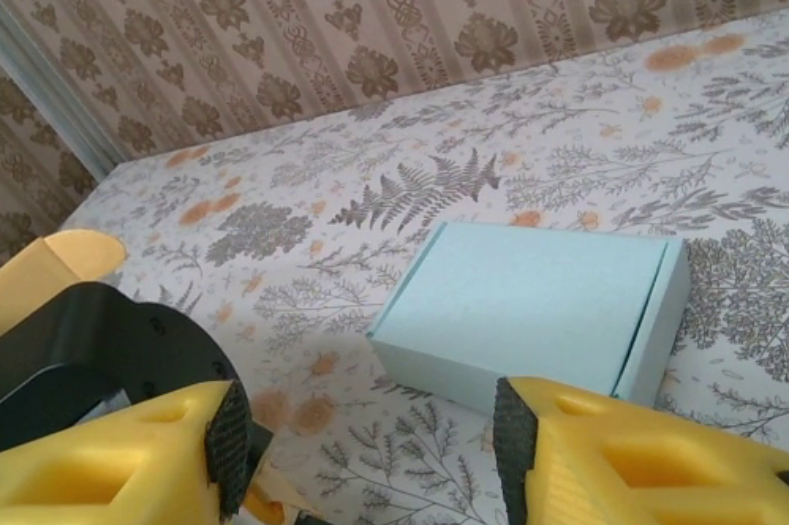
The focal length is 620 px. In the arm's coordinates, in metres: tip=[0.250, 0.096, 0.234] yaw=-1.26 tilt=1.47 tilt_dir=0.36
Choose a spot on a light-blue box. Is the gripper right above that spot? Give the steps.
Light-blue box: pixel (574, 307)
Where the gripper would land: below the image
Error right in the image: about 0.035 m
Error up in the image: about 0.171 m
Image right, in the arm's axes = (cos(yaw), sin(yaw)) = (cos(-1.26), sin(-1.26)) = (0.306, -0.952)
Image up, in the arm's axes = (-sin(yaw), cos(yaw)) = (0.952, 0.306)
Move = error right * image right + error up * image up = 0.035 * (0.306, -0.952) + 0.171 * (0.952, 0.306) = (0.174, 0.019) m
Target = tip + move = (0.250, 0.096) + (0.174, 0.019) = (0.424, 0.115) m
Length of the move = sqrt(0.174^2 + 0.019^2) = 0.175 m
Lined up (within 0.02 m)? 0.175 >= 0.02, so no
